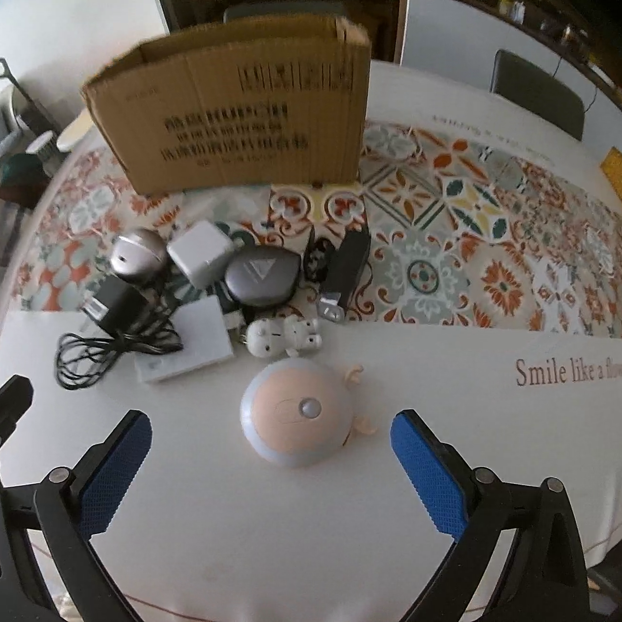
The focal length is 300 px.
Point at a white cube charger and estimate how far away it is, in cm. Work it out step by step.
Location: (201, 253)
Opposite edges: (181, 271), (226, 234)
Span in the image = √((226 − 181)² + (271 − 234)²) = 58 px
True span ≈ 4.5 cm
Depth = focal length × true span / span in the image = 300 × 4.5 / 58 = 23.3 cm
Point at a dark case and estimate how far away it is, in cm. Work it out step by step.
Location: (263, 277)
Opposite edges: (224, 274), (298, 280)
Span in the image = √((298 − 224)² + (280 − 274)²) = 74 px
True span ≈ 5.5 cm
Depth = focal length × true span / span in the image = 300 × 5.5 / 74 = 22.3 cm
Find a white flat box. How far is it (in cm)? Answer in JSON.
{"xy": [189, 349], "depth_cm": 20.7}
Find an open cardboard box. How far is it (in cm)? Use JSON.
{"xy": [237, 119], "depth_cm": 19.8}
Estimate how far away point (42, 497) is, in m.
0.052
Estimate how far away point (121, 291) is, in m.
0.208
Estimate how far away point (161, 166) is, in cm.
25.0
